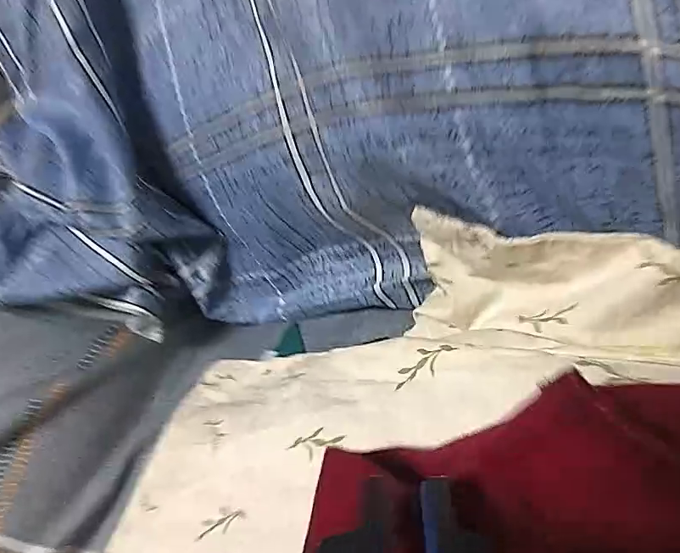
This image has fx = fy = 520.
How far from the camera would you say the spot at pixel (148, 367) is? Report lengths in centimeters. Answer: That's 30 centimeters.
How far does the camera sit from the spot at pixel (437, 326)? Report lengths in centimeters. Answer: Looks like 22 centimeters.
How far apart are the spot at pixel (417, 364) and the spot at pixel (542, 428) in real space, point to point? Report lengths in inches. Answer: Around 3 inches.
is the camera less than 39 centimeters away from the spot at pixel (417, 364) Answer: yep
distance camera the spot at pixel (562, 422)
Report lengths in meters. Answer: Depth: 0.13 meters.
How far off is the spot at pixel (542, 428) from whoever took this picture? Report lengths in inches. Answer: Its depth is about 5 inches.
